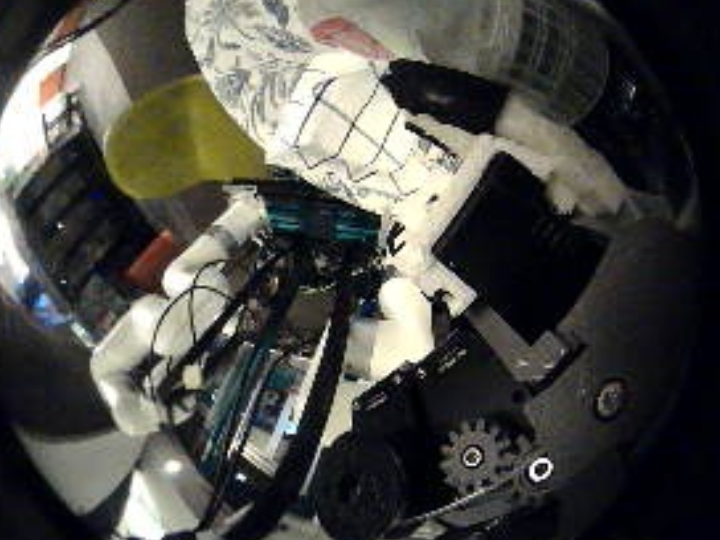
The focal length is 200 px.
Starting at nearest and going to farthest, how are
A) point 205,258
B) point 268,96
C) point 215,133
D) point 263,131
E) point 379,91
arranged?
point 379,91 → point 268,96 → point 263,131 → point 205,258 → point 215,133

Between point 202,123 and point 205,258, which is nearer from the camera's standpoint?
point 205,258

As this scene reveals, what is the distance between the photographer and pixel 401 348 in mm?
292

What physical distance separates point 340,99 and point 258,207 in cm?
45.9

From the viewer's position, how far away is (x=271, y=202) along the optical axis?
1.624 ft

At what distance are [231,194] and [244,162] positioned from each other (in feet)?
1.18

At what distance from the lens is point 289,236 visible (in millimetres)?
592

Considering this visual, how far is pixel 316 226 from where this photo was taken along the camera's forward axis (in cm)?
52.8

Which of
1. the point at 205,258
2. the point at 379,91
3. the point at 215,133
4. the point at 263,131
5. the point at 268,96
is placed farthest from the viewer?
the point at 215,133

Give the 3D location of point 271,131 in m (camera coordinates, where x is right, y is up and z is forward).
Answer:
(-0.155, 0.249, 0.291)

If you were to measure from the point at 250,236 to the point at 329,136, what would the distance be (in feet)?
1.46

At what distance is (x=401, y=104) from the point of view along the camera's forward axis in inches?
6.82

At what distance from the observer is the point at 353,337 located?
30.7 centimetres

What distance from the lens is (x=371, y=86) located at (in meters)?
0.15

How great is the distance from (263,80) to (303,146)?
217 mm

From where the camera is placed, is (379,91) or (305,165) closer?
(379,91)

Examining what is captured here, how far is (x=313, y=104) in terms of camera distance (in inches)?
5.58

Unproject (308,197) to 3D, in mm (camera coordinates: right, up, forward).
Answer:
(-124, 178, 462)

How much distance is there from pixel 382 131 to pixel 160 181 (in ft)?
3.00

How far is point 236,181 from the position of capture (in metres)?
0.47

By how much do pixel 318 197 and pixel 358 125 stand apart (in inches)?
11.82

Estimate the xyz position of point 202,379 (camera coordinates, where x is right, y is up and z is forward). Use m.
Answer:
(-0.221, -0.164, 0.217)

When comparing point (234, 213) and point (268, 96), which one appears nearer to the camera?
point (268, 96)
